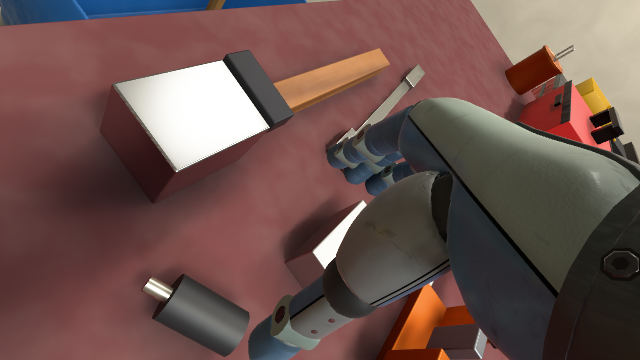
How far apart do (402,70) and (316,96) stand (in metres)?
0.334

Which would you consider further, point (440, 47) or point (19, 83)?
point (440, 47)

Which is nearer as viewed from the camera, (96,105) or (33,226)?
(33,226)

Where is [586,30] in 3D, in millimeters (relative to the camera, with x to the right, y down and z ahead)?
(2630, -1476, 3250)

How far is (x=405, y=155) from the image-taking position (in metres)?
0.101

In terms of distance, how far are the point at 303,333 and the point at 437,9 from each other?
1126 mm

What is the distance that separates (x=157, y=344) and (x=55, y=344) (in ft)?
0.199

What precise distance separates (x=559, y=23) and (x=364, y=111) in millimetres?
3952

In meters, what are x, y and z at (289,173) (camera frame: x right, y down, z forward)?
(-0.035, -0.008, 0.383)

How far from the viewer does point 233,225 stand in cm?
31.4

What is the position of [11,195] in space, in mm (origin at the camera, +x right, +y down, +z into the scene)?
(-209, 11, 224)

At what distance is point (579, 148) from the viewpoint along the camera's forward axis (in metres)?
0.064

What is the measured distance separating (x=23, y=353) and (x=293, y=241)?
21.6cm

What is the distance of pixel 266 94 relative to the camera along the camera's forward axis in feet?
0.995

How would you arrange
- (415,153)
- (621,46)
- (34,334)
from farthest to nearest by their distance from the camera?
(621,46), (34,334), (415,153)

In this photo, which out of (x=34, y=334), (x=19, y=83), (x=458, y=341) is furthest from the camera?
(x=458, y=341)

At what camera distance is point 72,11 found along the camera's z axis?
0.747 meters

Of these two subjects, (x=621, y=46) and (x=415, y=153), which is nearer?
(x=415, y=153)

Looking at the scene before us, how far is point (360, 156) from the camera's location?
0.155 metres

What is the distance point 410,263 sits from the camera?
0.077 metres

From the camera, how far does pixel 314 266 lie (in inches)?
11.98

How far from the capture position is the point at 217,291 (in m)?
0.281

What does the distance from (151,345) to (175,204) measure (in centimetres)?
11.0
